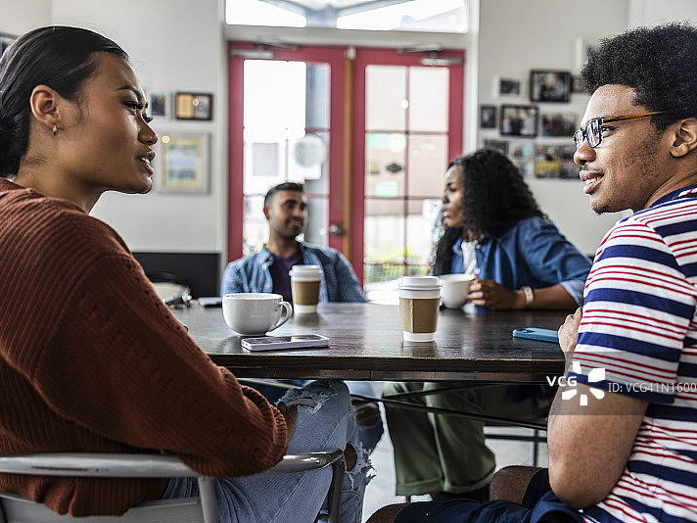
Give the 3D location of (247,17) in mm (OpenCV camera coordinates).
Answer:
(-716, -1728, 4816)

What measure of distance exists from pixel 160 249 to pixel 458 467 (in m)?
3.16

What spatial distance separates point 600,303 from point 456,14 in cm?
445

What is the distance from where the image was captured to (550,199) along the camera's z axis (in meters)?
4.80

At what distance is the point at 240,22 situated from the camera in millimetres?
4793

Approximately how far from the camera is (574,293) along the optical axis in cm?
201

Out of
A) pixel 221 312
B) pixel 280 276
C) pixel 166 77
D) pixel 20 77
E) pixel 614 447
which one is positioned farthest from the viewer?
pixel 166 77

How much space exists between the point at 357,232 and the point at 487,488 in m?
2.89

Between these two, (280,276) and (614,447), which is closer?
(614,447)

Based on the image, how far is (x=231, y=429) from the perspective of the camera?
2.97ft

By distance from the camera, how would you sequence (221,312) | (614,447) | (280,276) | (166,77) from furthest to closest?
(166,77) > (280,276) > (221,312) > (614,447)

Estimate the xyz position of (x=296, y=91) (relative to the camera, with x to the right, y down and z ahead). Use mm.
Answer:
(-375, -1217, 4873)

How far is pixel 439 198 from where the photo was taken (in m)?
4.98

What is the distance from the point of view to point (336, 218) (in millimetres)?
4916

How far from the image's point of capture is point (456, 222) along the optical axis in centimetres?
266

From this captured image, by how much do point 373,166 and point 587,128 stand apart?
151 inches

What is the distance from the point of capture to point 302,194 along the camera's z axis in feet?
10.5

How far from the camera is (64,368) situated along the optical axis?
2.77 feet

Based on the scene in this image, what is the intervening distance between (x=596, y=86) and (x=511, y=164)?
1.57 metres

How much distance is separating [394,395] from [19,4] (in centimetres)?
373

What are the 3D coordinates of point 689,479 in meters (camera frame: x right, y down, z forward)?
(0.42, 0.27, 0.83)

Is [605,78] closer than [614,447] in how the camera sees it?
No

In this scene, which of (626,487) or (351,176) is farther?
(351,176)
